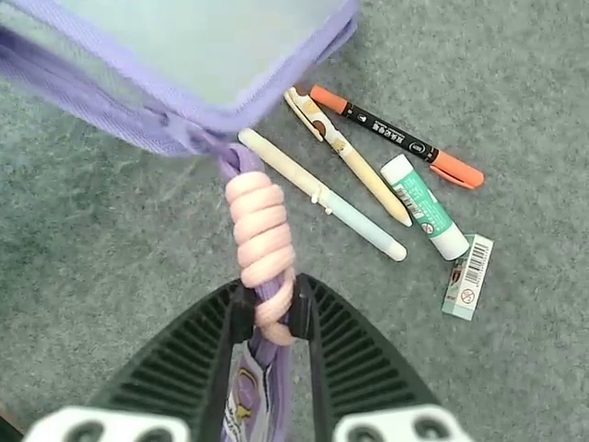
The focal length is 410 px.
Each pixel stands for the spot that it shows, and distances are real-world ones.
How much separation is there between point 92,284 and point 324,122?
181 mm

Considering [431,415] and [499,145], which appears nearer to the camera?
[431,415]

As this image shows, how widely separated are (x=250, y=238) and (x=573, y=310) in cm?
29.7

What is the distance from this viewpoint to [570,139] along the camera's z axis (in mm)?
324

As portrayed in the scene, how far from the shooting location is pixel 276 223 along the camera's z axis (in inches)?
4.91

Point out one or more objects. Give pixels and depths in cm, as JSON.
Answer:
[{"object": "green glue stick", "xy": [423, 207], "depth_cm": 28.4}, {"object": "small eraser", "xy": [468, 277], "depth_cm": 28.8}, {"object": "cream-and-mint pen", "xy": [317, 193], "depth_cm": 27.6}, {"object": "orange marker", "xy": [396, 137], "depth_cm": 29.1}, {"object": "beige pen", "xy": [350, 157], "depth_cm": 28.4}]

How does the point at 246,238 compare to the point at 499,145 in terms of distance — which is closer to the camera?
the point at 246,238

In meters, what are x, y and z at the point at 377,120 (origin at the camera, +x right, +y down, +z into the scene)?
(0.052, -0.071, 0.288)

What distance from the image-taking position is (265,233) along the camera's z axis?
0.403ft

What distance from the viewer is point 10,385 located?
0.25 m

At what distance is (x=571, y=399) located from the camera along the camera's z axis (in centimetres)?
30.7

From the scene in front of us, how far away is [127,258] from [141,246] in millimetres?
11

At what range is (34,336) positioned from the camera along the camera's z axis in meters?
0.25

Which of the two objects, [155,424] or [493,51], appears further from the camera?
[493,51]

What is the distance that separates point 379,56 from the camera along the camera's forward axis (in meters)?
0.30

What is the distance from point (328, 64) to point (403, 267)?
0.504ft

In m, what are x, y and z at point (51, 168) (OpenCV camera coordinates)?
(-0.157, -0.033, 0.259)

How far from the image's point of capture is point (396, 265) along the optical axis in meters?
0.29
